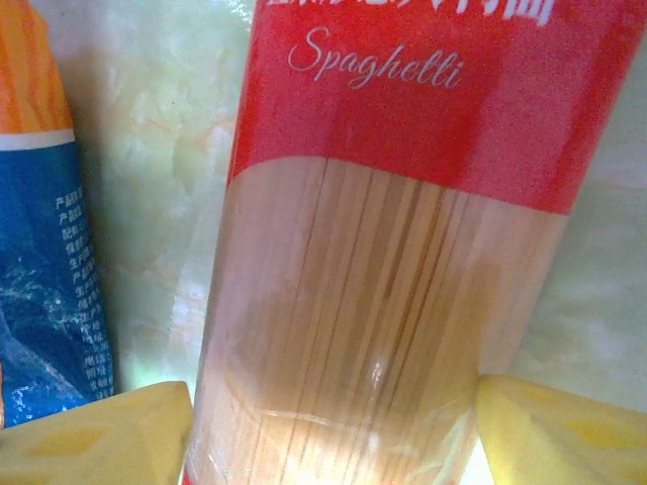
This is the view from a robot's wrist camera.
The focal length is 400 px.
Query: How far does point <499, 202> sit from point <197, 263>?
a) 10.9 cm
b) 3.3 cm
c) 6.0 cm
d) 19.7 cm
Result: a)
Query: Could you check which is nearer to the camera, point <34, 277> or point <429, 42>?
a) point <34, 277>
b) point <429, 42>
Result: b)
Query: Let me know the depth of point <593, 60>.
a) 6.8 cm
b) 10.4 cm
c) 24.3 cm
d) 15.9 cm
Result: a)
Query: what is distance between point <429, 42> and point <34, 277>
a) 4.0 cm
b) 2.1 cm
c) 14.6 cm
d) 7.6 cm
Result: c)
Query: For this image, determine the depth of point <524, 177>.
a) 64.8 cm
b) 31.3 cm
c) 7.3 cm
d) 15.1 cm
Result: c)
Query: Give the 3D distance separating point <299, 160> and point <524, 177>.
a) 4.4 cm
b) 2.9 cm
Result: a)
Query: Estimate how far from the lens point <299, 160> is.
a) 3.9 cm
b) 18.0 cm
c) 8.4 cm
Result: c)
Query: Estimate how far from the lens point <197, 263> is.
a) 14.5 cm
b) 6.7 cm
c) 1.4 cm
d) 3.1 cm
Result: a)
